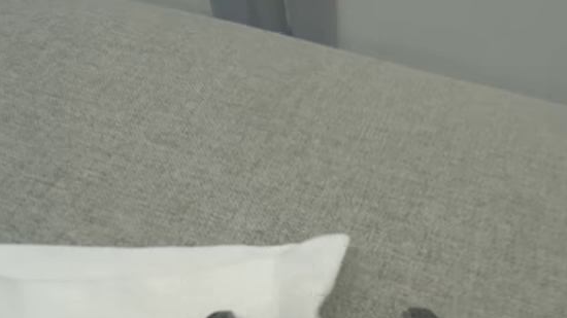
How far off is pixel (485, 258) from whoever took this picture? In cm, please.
around 11.6cm
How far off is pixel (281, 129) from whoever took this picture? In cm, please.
around 15.1cm
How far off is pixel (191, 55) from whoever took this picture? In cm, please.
around 18.3cm
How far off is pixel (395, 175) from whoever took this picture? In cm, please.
around 13.9cm
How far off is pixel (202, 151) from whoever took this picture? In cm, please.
around 14.3cm
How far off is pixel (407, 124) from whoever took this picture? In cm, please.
around 15.3cm
